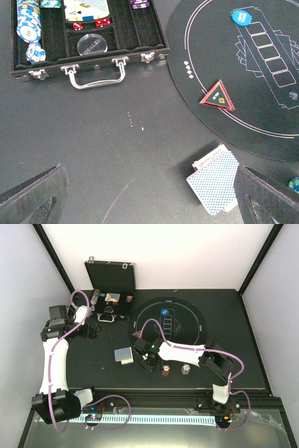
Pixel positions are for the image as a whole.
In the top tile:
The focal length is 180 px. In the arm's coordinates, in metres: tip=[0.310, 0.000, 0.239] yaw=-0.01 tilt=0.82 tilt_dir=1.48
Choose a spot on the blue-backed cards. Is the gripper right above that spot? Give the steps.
Blue-backed cards: pixel (216, 184)
Spot straight below the gripper: (140, 181)
Offset right in the image: about 0.119 m
Offset up in the image: about -0.006 m
Image right, in the arm's axes = (cos(yaw), sin(yaw)) = (cos(-0.01), sin(-0.01)) = (1.000, -0.010)
Image up, in the arm's axes = (-sin(yaw), cos(yaw)) = (0.010, 1.000)
Move = offset right * image right + offset up * image up = 0.119 * (1.000, -0.010) + (-0.006) * (0.010, 1.000) = (0.119, -0.007) m
Target = tip + move = (0.310, 0.000) + (0.119, -0.007) = (0.429, -0.007) m
Length of the move = sqrt(0.119^2 + (-0.007)^2) = 0.119 m
Lined up (within 0.02 m)? 0.119 >= 0.02, so no
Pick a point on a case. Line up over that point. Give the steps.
Case: pixel (140, 49)
Spot straight below the gripper: (140, 181)
Offset right in the image: about -0.007 m
Offset up in the image: about 0.240 m
Image right, in the arm's axes = (cos(yaw), sin(yaw)) = (cos(-0.01), sin(-0.01)) = (1.000, -0.010)
Image up, in the arm's axes = (-sin(yaw), cos(yaw)) = (0.010, 1.000)
Move = offset right * image right + offset up * image up = -0.007 * (1.000, -0.010) + 0.240 * (0.010, 1.000) = (-0.005, 0.240) m
Target = tip + move = (0.310, 0.000) + (-0.005, 0.240) = (0.305, 0.240) m
Length of the move = sqrt((-0.005)^2 + 0.240^2) = 0.240 m
Lined up already (within 0.02 m)? 0.240 >= 0.02, so no
